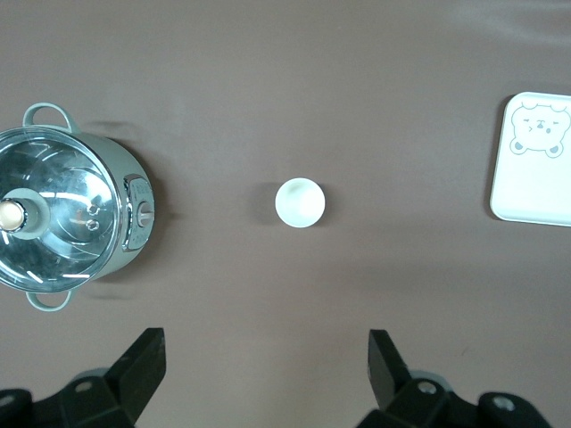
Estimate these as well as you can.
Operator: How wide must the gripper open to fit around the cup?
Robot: 7.7 centimeters
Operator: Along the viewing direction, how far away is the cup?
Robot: 54.9 centimeters
